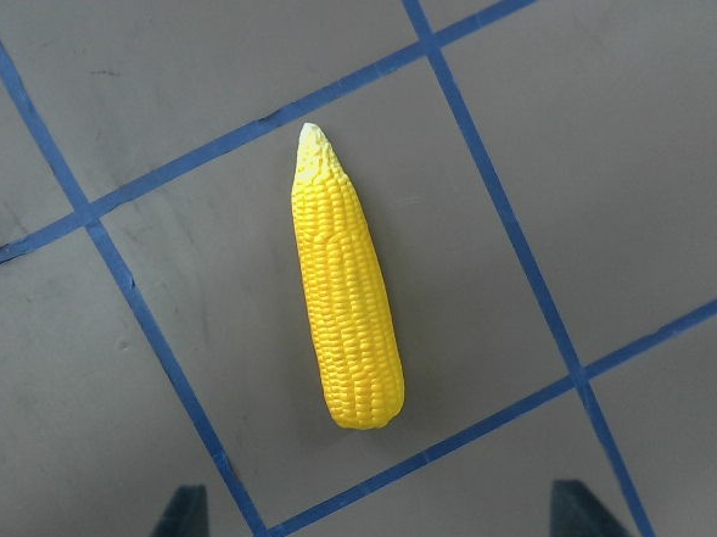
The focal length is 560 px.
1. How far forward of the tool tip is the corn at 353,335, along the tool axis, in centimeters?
Looks like 16.1 cm.
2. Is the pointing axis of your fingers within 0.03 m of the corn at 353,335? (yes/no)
Yes
